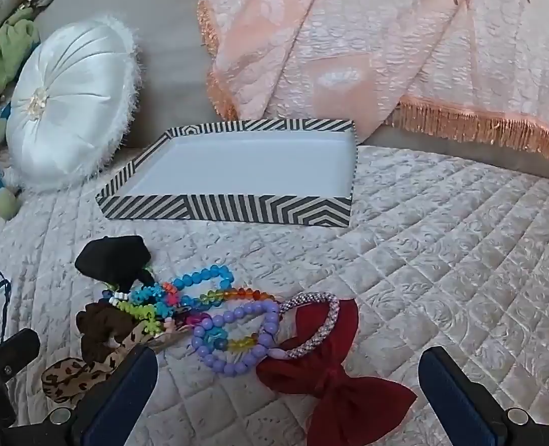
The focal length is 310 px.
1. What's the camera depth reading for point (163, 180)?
44.4 cm.
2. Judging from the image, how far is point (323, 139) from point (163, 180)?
25.4 cm.
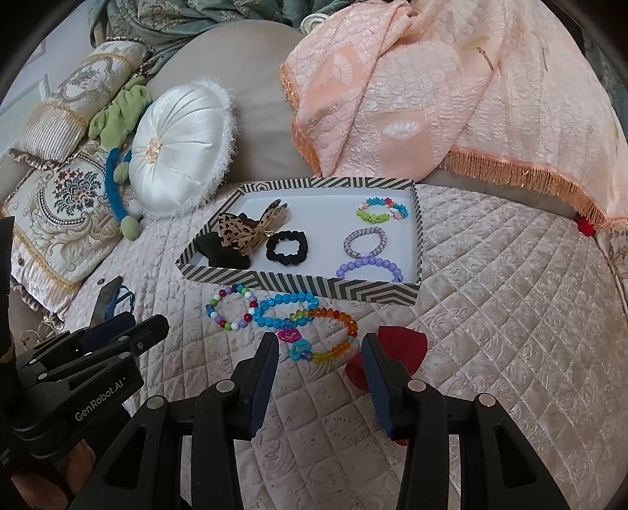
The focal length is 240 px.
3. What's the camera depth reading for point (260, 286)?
28.7 cm.
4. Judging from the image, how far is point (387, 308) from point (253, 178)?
52.8 cm.
